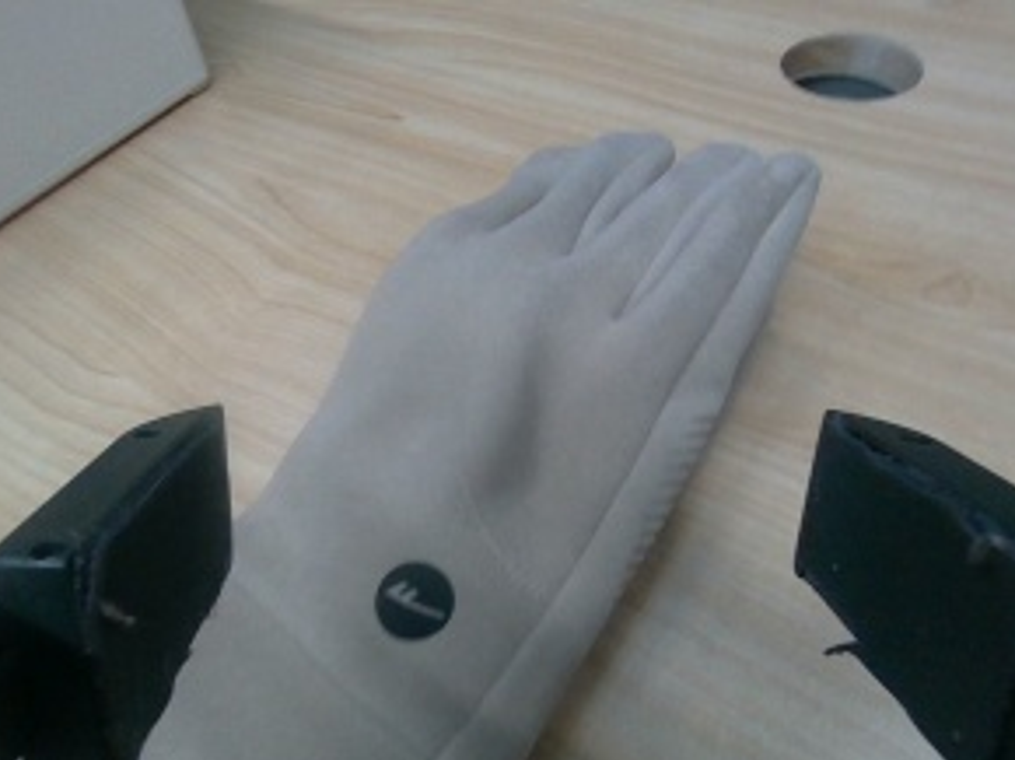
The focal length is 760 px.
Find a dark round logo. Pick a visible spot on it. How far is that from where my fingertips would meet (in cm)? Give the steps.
Where the fingertips would meet: at (500, 464), depth ≈ 11.2 cm
Dark round logo: at (411, 600), depth ≈ 14.5 cm
Forward = object depth − fingertip depth = 14.5 − 11.2 = 3.3 cm
Right of the fingertips ≈ -1.4 cm
Down from the fingertips ≈ 2.8 cm
Total distance = √(forward² + right² + down²) = √(3.3² + (-1.4)² + 2.8²) = 4.5 cm
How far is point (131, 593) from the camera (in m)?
0.07
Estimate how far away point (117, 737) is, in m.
0.07
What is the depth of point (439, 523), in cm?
15.2
